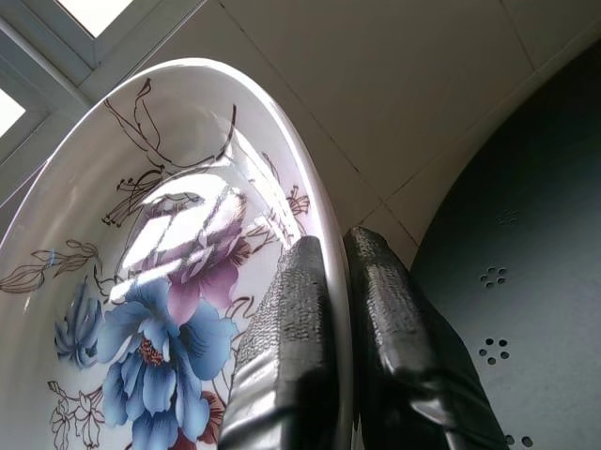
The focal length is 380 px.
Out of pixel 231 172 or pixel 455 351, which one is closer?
pixel 455 351

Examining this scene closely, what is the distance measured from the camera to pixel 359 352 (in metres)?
0.066

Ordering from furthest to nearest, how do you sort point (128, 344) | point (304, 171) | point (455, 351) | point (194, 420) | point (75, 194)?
point (75, 194), point (128, 344), point (194, 420), point (304, 171), point (455, 351)

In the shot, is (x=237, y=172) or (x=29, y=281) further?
(x=29, y=281)

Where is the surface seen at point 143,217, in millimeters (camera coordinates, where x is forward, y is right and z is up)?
(181, -75, 1)

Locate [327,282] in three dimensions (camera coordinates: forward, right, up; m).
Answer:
(0.071, 0.005, -0.012)

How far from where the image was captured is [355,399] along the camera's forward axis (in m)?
0.066

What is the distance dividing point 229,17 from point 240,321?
0.931 feet

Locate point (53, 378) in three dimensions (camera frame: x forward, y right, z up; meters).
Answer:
(0.180, -0.118, -0.075)

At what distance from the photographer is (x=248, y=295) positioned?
0.124 meters

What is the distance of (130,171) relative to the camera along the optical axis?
0.184 m

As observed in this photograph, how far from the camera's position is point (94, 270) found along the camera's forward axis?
0.633ft

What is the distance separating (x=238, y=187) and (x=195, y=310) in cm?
4.7

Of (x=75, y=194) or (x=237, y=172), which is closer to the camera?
(x=237, y=172)

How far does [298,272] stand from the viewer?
0.237ft

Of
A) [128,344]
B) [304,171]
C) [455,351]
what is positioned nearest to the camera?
[455,351]

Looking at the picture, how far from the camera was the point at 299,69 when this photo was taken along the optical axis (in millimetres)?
339

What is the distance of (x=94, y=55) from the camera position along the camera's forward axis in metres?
0.379

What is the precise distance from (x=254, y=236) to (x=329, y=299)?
6.3cm

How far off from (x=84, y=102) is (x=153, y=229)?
11.72 inches

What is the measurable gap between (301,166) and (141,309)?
0.359 feet

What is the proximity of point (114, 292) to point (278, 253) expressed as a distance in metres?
0.102

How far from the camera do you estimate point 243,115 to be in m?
0.126
